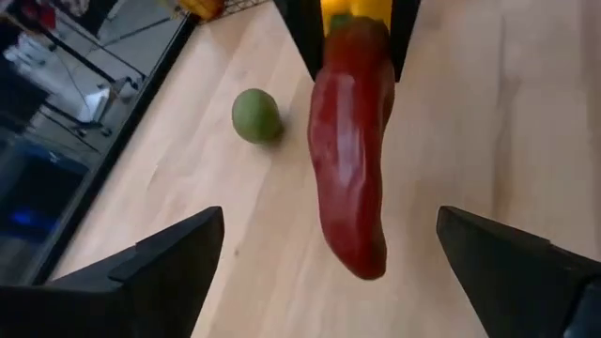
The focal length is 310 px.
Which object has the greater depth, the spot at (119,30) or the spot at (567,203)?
The spot at (119,30)
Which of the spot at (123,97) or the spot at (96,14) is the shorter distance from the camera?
The spot at (123,97)
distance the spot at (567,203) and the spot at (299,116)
0.220 m
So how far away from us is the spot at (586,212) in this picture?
0.161 m
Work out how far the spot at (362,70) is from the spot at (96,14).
5.725 m
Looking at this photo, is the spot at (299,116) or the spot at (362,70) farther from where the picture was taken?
The spot at (299,116)
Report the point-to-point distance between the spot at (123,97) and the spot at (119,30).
2.102 m
